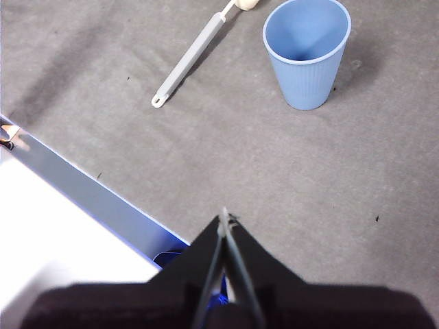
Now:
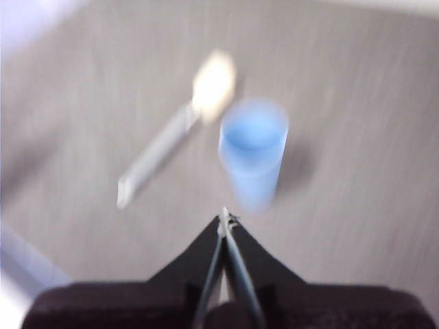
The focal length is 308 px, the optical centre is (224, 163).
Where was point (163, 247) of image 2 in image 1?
[203, 152]
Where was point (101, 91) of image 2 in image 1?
out of view
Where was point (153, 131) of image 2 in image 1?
[185, 19]
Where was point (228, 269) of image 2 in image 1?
on the gripper
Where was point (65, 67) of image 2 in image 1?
out of view
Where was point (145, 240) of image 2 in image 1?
[184, 145]
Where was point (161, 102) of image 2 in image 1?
out of view
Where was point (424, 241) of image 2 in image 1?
out of view
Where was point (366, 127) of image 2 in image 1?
out of view
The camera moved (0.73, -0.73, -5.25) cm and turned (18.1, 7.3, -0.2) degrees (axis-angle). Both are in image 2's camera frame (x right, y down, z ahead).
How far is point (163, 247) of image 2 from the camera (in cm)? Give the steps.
In image 1: (203, 152)
Lens distortion: small
Corrected for the turn = (203, 152) rotated by (-18.1, -7.3, 0.2) degrees = (161, 252)
Shift in y = 252 - 247 = 5 px, too small to triangulate
Depth ~ 43.4 cm
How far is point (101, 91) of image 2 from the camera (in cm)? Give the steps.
In image 1: out of view, so can't triangulate
Depth ~ 68.6 cm
